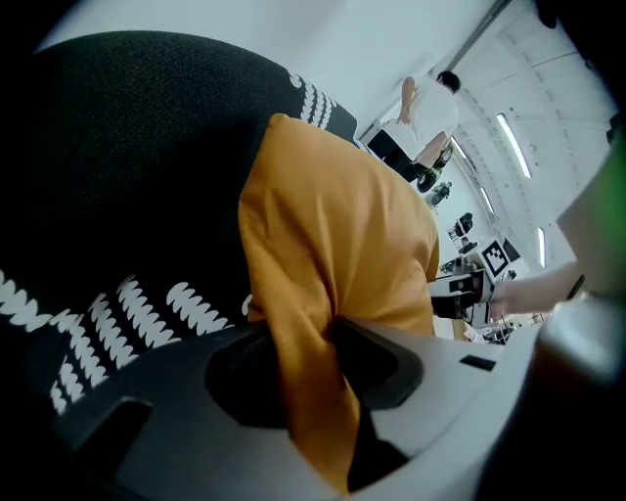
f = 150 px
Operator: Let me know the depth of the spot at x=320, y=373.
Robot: 7.8 cm.
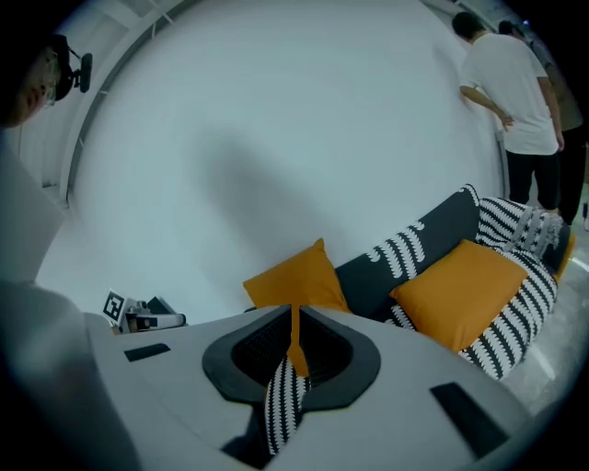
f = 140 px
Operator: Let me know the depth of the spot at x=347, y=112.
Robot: 39.3 cm.
